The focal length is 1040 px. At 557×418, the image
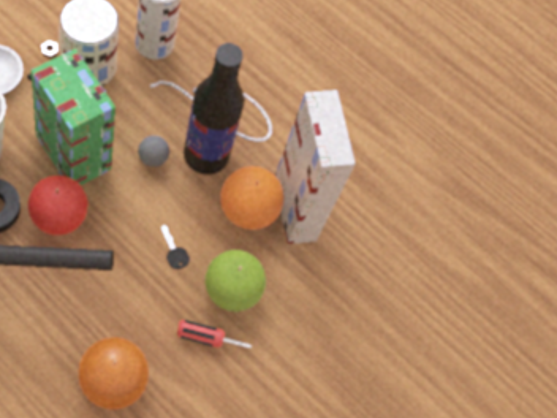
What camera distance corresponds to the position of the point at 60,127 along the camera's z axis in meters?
1.164

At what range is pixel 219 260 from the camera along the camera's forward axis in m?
1.206

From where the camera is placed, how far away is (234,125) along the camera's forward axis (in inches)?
48.01

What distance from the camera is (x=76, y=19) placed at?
4.096 feet

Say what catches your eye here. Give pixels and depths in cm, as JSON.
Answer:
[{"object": "bottle", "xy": [215, 113], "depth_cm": 118.1}]

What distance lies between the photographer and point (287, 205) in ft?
4.173

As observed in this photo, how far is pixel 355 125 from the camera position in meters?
1.381

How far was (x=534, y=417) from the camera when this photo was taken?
4.112ft

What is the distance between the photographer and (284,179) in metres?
1.275
